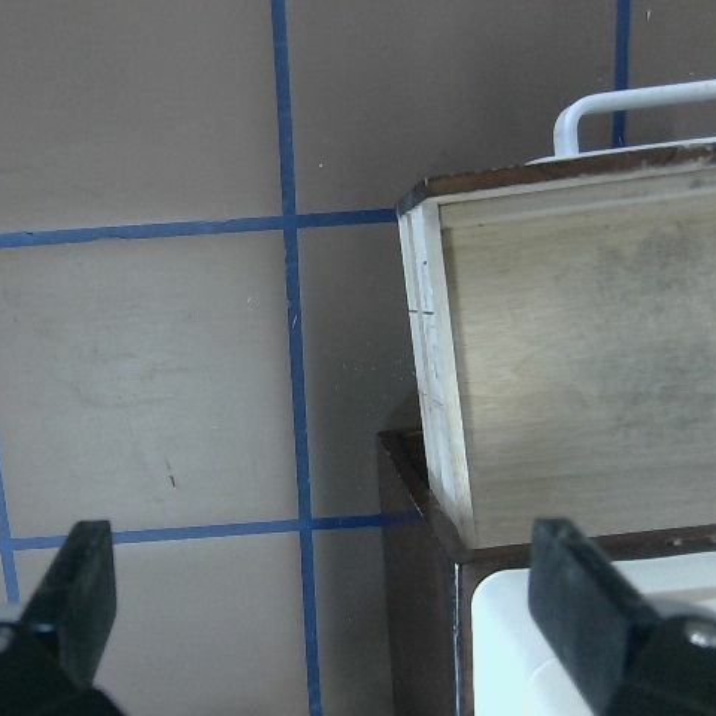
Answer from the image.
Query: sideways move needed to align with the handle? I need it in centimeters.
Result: Right: 20.7 cm
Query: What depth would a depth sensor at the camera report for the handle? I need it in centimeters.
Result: 36.1 cm
